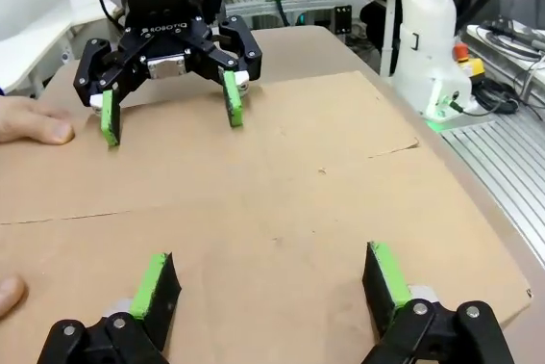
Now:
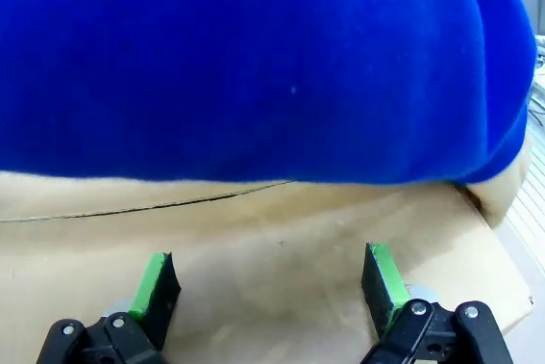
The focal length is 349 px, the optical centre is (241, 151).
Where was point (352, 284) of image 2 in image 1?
[353, 281]
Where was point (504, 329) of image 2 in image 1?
[504, 324]
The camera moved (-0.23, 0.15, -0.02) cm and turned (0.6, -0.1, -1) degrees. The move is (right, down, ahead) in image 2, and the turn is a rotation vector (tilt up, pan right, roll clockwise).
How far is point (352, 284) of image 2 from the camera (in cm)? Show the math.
Same point in image 1: (353, 281)
Lens distortion: too large to triangulate
Depth ≈ 24.8 cm
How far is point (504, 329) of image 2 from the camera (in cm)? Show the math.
Same point in image 1: (504, 324)
Lens distortion: too large to triangulate
Depth ≈ 19.2 cm
